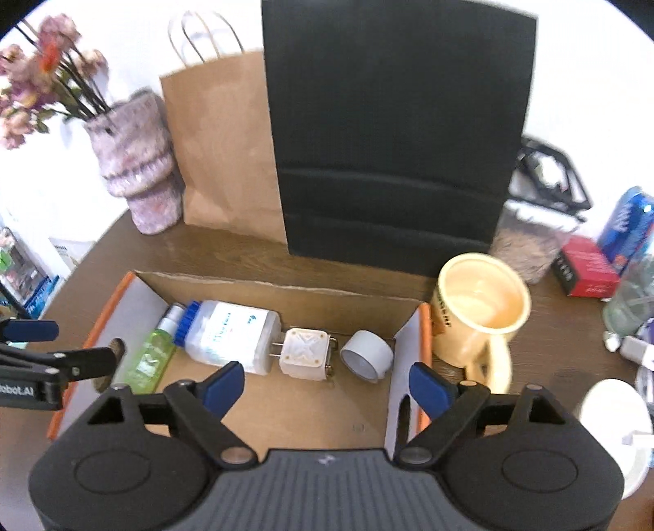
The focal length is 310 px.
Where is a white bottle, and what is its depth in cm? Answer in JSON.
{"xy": [231, 333], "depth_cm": 28.4}
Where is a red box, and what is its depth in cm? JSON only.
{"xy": [585, 268], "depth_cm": 31.5}
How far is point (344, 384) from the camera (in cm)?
28.9
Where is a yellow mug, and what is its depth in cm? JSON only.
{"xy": [478, 311], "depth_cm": 30.5}
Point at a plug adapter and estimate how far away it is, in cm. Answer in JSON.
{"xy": [305, 354], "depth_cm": 27.8}
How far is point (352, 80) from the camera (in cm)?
22.6
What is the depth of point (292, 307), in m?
0.307
